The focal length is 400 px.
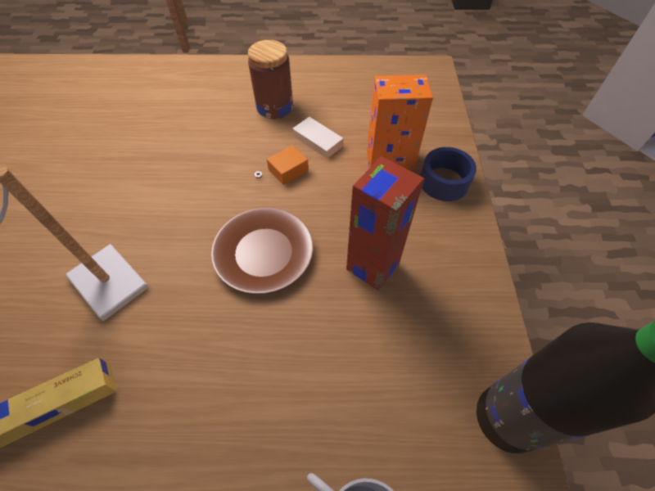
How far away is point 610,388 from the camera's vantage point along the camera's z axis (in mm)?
321

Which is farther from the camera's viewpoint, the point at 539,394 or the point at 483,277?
the point at 483,277

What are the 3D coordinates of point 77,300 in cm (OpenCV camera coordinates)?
(-40.3, 8.9, 64.6)

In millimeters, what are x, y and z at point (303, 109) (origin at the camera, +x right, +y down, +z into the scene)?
(-54, -307, 902)

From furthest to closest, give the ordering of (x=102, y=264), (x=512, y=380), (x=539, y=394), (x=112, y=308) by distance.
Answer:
(x=102, y=264), (x=112, y=308), (x=512, y=380), (x=539, y=394)

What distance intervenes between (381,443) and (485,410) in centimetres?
14.3

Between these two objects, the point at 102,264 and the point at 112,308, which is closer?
the point at 112,308

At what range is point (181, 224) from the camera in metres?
0.728

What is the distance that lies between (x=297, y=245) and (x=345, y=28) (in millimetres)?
2348

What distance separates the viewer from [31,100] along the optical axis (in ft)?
3.021

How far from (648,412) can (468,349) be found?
279mm

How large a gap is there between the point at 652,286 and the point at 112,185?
1876 mm

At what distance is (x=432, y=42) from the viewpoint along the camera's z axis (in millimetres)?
2484

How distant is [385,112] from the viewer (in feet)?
2.212

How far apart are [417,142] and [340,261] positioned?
26.4 cm

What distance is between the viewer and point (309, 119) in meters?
0.849

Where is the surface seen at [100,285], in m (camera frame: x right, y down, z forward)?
(-0.365, 0.064, 0.644)

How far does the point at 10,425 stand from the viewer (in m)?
0.511

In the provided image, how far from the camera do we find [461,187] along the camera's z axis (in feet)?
2.387

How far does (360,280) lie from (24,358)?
52.2 centimetres

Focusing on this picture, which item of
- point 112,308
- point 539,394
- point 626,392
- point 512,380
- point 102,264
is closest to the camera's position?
point 626,392

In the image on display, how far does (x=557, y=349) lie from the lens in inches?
14.29

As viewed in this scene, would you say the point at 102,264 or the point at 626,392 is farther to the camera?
the point at 102,264
